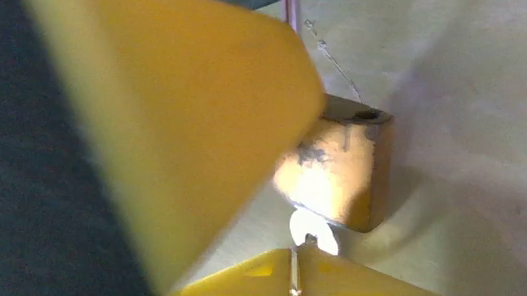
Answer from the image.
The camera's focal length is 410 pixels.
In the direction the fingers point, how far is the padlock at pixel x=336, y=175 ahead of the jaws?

5mm in the pointing direction.

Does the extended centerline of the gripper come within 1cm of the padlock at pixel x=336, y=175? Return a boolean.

false

